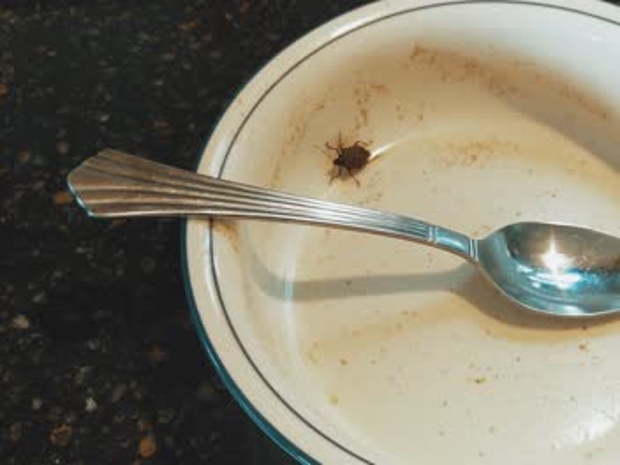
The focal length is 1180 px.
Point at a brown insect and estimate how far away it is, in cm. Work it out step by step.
Location: (349, 159)
Endpoints: (330, 180), (365, 148)
Apparent span = sqrt((365 - 330)**2 + (180 - 148)**2) = 47 px
Actual span ~ 1.5 cm
Depth = focal length * actual span / apparent span = 1180 * 1.5 / 47 = 37.7 cm
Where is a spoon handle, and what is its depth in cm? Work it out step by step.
Location: (231, 199)
Endpoints: (69, 175), (474, 242)
Apparent span = sqrt((474 - 69)**2 + (242 - 175)**2) = 411 px
Actual span ~ 10.6 cm
Depth = focal length * actual span / apparent span = 1180 * 10.6 / 411 = 30.4 cm
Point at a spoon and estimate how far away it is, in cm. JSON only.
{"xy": [497, 256], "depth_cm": 33.7}
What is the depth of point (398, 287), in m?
0.337
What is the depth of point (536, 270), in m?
0.336
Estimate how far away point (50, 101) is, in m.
0.376
